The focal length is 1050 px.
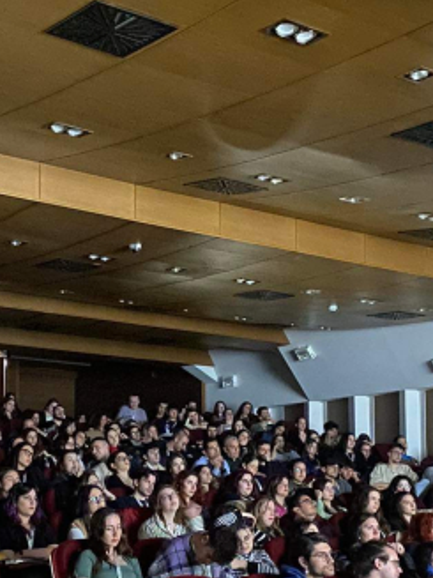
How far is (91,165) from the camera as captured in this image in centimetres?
701

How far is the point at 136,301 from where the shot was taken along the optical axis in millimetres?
11338

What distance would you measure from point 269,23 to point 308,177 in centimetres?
263

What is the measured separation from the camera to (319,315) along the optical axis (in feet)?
39.4

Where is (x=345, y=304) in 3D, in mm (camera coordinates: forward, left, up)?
(11113, -1333, -182)

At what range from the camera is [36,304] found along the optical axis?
1124 centimetres

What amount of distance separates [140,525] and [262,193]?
9.82 ft

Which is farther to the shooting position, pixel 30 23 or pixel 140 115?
pixel 140 115

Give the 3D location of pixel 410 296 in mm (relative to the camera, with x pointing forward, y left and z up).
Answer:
(10506, -1890, -89)

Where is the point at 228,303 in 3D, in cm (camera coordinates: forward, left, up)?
(1126, -13, -16)

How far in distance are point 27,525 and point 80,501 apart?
17.7 inches

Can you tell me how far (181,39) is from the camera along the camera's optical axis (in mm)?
4809

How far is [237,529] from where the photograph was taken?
4.78m

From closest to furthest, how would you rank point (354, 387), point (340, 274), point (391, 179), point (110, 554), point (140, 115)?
point (110, 554)
point (140, 115)
point (391, 179)
point (340, 274)
point (354, 387)

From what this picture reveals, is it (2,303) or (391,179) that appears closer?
(391,179)

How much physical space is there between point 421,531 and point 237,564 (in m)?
2.29

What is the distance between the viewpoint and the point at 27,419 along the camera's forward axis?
10.6 meters

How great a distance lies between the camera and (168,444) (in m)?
9.76

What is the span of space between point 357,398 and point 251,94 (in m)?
8.62

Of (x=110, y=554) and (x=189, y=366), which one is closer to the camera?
(x=110, y=554)

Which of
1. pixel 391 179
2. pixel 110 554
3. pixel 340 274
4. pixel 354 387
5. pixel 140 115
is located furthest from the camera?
pixel 354 387

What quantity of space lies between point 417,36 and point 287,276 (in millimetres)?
5005

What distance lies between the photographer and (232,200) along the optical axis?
8090 mm
